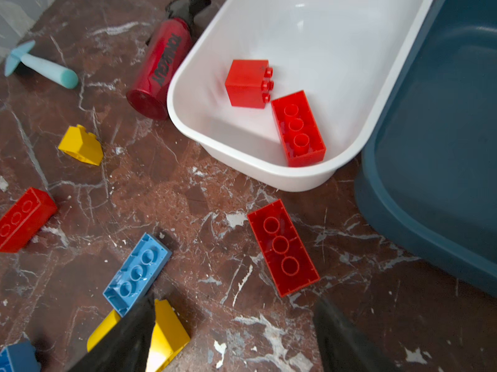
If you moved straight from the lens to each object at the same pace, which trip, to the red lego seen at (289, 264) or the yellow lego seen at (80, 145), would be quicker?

the red lego

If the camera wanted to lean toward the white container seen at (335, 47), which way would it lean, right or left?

right

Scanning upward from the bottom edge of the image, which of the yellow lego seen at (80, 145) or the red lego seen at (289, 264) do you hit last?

the yellow lego

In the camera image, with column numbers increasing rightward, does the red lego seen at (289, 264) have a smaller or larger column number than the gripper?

larger

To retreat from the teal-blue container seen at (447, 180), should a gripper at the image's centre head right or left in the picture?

left

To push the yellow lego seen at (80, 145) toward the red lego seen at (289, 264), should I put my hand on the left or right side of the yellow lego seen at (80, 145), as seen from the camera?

left

